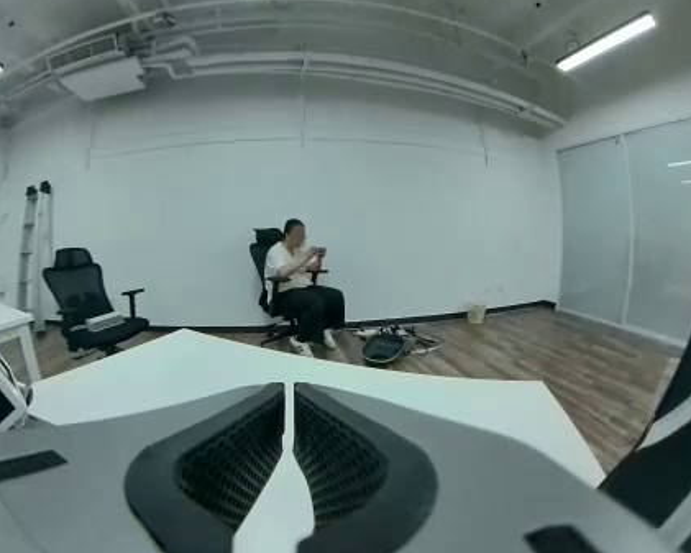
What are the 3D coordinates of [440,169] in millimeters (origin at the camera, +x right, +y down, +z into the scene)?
(1217, -1288, 2916)

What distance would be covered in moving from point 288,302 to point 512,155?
378.9 cm

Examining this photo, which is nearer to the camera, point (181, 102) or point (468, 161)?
point (181, 102)

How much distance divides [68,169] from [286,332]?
3216mm

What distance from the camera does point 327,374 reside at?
545 millimetres

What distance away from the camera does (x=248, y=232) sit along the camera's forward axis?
237.3 centimetres

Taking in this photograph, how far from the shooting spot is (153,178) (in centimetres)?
196.0

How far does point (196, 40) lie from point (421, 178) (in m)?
2.959

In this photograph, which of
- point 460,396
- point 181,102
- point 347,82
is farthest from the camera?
point 347,82

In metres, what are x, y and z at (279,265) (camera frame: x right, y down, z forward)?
(-0.558, -0.095, 2.063)

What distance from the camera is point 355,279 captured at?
281.3 cm

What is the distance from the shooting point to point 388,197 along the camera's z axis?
276.6 centimetres

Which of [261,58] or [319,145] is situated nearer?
[261,58]

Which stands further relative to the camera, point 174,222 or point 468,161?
point 468,161

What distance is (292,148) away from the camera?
2.367 meters

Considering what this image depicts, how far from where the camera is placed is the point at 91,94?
1322 mm

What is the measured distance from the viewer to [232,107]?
2092mm

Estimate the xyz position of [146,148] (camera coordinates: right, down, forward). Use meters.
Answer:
(-2.054, -1.368, 1.876)

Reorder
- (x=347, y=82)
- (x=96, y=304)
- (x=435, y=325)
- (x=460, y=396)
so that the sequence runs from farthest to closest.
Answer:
(x=435, y=325) → (x=347, y=82) → (x=96, y=304) → (x=460, y=396)

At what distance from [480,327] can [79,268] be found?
418.9cm

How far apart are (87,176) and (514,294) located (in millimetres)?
5875

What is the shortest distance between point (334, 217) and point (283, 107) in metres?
1.341

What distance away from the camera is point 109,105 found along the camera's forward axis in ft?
5.292
